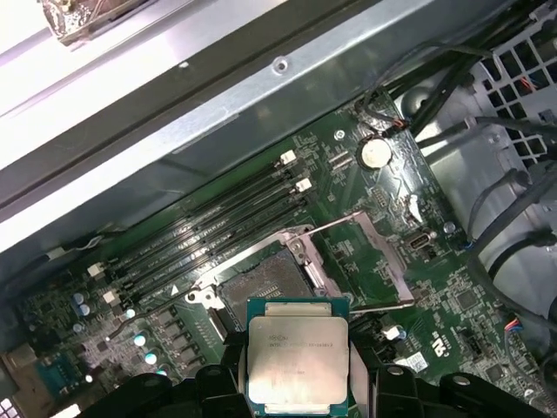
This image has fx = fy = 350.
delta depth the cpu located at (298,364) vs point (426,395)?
~41 millimeters
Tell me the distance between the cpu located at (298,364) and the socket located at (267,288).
~103 millimeters
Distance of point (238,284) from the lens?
~243 millimeters
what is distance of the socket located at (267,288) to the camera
~243 millimeters
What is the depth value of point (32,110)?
~262 millimeters
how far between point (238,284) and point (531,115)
~224 millimeters
